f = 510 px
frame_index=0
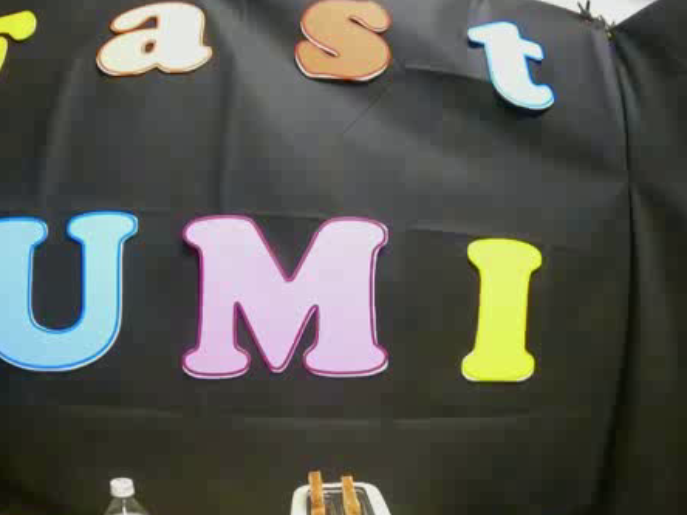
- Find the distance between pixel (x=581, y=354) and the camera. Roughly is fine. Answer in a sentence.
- The camera sees pixel (x=581, y=354) at a depth of 960 millimetres.
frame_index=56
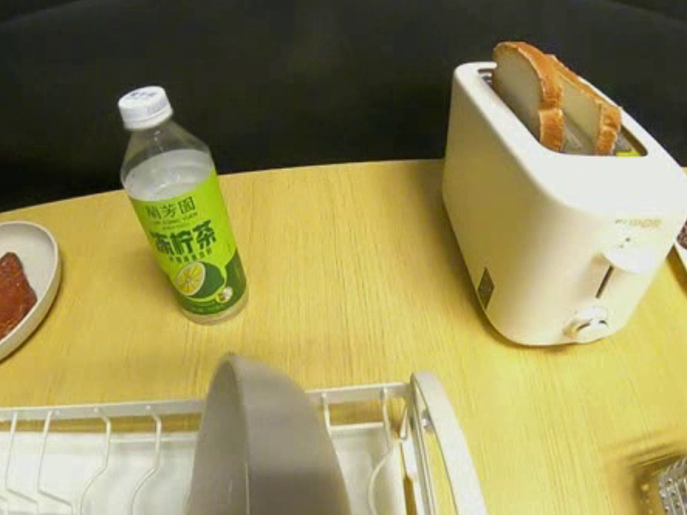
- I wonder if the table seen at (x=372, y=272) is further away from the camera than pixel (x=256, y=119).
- no
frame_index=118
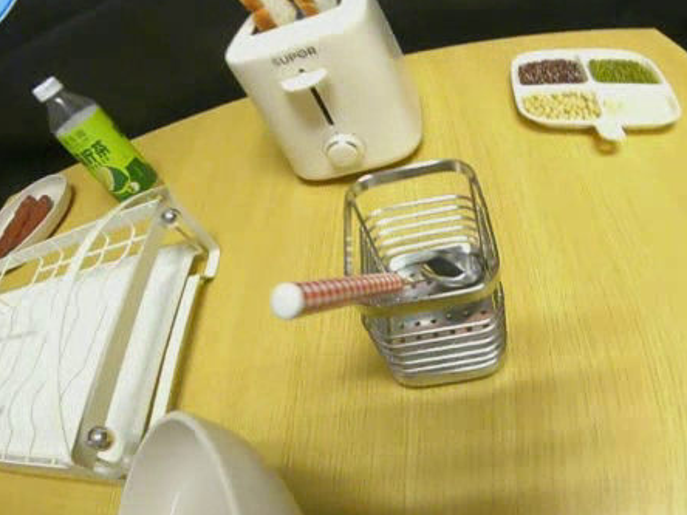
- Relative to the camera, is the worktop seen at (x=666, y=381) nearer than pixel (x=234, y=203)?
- yes
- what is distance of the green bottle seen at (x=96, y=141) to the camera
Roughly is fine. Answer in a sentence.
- The camera's distance to the green bottle seen at (x=96, y=141) comes out to 498 millimetres.
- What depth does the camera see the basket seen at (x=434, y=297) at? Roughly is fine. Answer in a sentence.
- In this image, the depth of the basket seen at (x=434, y=297) is roughly 235 millimetres.
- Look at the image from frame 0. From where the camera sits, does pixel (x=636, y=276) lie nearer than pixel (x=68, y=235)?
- no
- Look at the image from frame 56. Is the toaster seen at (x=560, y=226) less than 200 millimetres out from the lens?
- no
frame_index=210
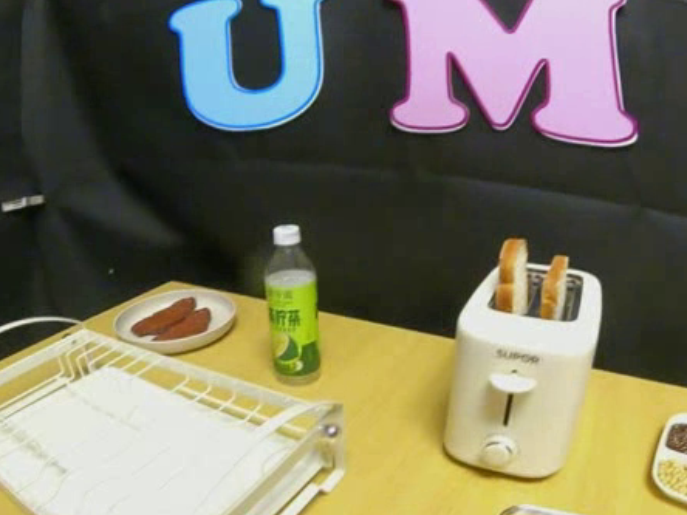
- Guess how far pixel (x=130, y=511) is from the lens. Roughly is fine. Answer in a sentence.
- In camera coordinates, pixel (x=130, y=511) has a depth of 366 millimetres.
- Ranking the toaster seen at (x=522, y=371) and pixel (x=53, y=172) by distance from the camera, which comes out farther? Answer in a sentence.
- Of the toaster seen at (x=522, y=371) and pixel (x=53, y=172), the one sitting further away is pixel (x=53, y=172).
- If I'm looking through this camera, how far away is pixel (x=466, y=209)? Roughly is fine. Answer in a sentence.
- The depth at pixel (x=466, y=209) is 728 millimetres.
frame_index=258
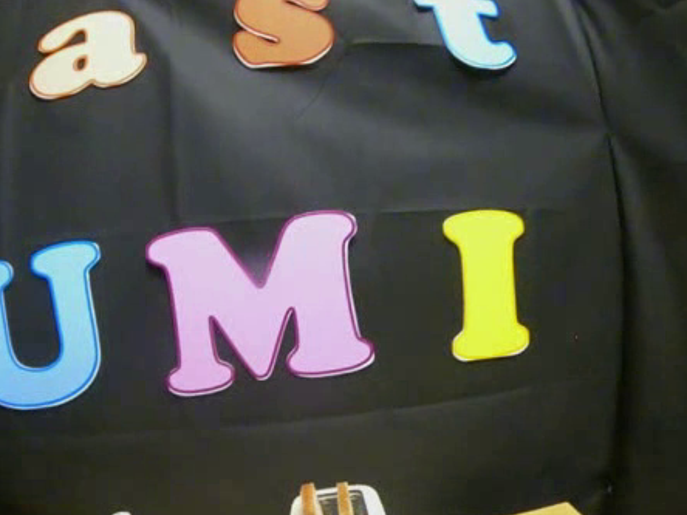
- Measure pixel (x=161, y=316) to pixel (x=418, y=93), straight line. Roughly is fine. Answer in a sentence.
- The 3D distance between pixel (x=161, y=316) and pixel (x=418, y=93) comes to 670 millimetres.
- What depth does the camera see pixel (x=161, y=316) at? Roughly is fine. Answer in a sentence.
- The depth of pixel (x=161, y=316) is 778 millimetres.
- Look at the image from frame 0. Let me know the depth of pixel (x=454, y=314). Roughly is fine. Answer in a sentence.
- The distance between the lens and pixel (x=454, y=314) is 907 millimetres.
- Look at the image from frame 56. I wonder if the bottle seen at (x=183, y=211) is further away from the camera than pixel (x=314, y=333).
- no
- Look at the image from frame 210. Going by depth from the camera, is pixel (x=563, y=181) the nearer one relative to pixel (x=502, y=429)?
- no
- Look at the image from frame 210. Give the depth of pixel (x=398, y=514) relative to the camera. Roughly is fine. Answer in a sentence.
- In camera coordinates, pixel (x=398, y=514) has a depth of 379 millimetres.
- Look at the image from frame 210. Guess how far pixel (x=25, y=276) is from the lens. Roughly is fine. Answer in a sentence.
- Along the camera's viewing axis, pixel (x=25, y=276) is 959 millimetres out.
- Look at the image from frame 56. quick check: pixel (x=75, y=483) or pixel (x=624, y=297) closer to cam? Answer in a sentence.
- Comparing pixel (x=75, y=483) with pixel (x=624, y=297), the nearer to the camera is pixel (x=75, y=483).
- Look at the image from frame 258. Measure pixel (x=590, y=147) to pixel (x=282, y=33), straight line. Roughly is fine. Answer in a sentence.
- The distance from pixel (x=590, y=147) to pixel (x=282, y=33) is 690 millimetres.
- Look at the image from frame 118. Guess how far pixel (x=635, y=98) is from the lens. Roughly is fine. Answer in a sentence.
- As far as I can tell, pixel (x=635, y=98) is 404 millimetres from the camera.
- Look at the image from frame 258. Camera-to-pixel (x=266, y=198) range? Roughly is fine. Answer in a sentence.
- Measured from the camera, pixel (x=266, y=198) is 848 millimetres away.
